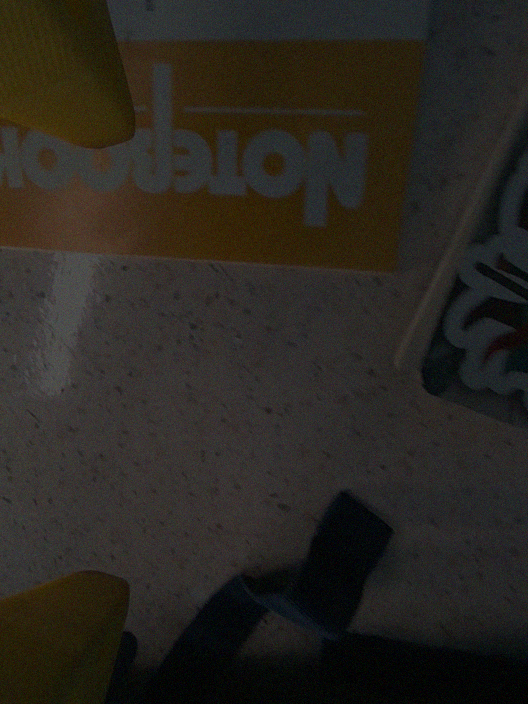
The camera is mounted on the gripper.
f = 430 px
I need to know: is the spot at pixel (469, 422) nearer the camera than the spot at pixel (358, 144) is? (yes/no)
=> no
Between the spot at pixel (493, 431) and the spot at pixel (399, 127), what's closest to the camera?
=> spot at pixel (399, 127)
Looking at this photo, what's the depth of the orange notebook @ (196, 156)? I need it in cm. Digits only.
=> 13.0
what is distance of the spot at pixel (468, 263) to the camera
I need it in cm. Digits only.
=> 11.6
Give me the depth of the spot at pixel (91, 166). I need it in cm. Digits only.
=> 13.7
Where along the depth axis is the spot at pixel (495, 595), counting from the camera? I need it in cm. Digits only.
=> 16.2
